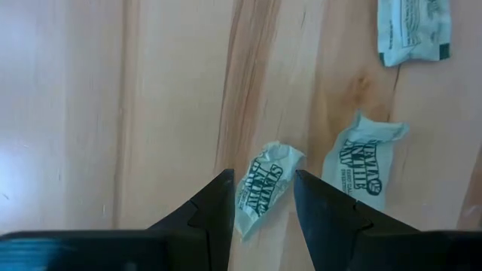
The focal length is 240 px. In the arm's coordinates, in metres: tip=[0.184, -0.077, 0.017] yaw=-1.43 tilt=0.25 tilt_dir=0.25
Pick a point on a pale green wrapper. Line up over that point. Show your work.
Pale green wrapper: pixel (265, 181)
Going straight down, the gripper lands at: (263, 172)
Error right in the image ≈ 0.000 m
Error up in the image ≈ -0.004 m
Image right, in the arm's axes = (cos(yaw), sin(yaw)) = (cos(-1.43), sin(-1.43)) = (0.140, -0.990)
Image up, in the arm's axes = (-sin(yaw), cos(yaw)) = (0.990, 0.140)
Move = error right × image right + error up × image up = 0.000 × (0.140, -0.990) + (-0.004) × (0.990, 0.140) = (-0.004, -0.001) m
Goal = tip + move = (0.184, -0.077) + (-0.004, -0.001) = (0.180, -0.078) m
Distance to move = √((-0.004)² + (-0.001)²) = 0.004 m
Lined up already (within 0.02 m)? 0.004 < 0.02, so yes
